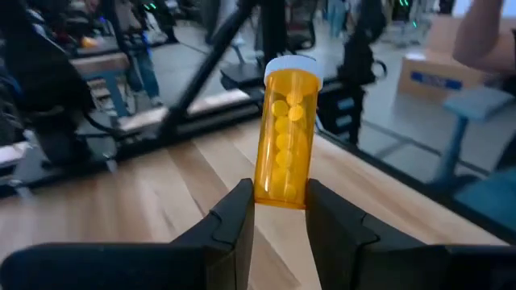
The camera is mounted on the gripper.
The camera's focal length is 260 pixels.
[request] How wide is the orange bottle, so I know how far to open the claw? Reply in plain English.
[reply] Best guess: 2.1 centimeters.
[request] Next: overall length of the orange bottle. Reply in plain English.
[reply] I make the orange bottle about 5.5 centimeters.
